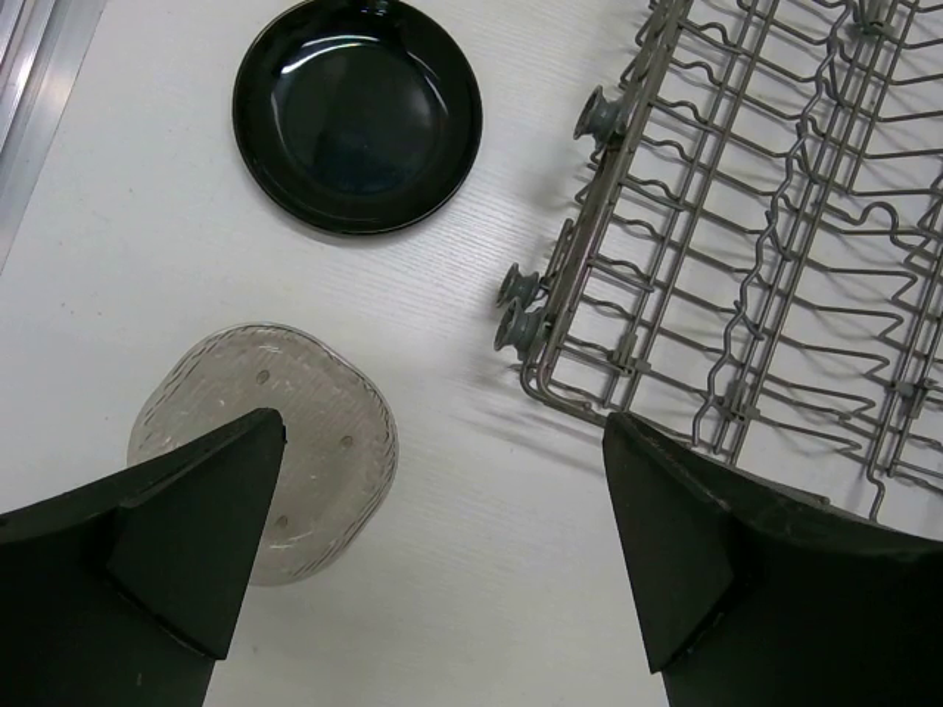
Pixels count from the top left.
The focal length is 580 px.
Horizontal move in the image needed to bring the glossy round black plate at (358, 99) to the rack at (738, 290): right.
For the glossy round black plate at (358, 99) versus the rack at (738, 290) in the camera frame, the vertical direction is up.
